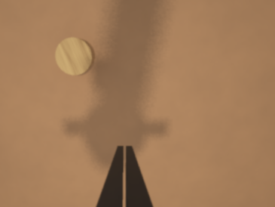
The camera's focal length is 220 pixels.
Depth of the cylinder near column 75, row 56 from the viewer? That's 27.0 centimeters.
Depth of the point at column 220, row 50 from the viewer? That's 31.7 centimeters.
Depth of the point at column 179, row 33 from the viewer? That's 30.7 centimeters.
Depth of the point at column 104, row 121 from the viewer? That's 33.0 centimeters.
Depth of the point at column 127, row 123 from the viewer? That's 33.3 centimeters.
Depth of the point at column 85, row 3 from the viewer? That's 28.8 centimeters.
